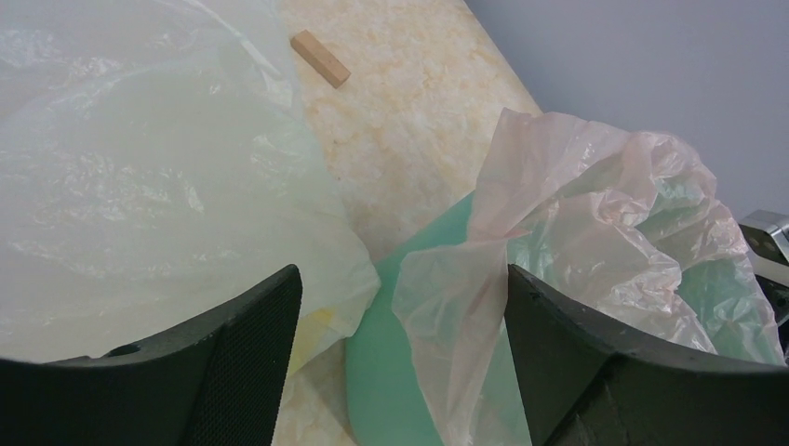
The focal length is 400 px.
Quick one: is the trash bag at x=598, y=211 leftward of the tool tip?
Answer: no
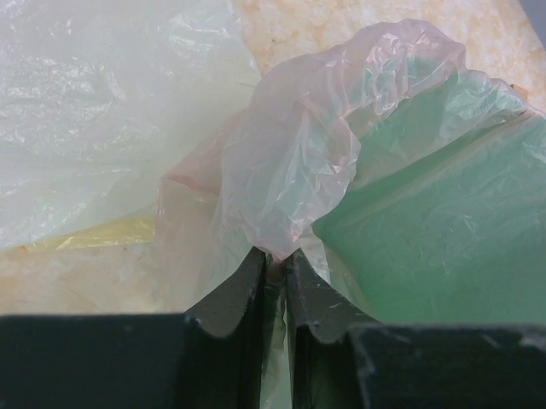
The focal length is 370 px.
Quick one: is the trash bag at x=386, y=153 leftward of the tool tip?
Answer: no
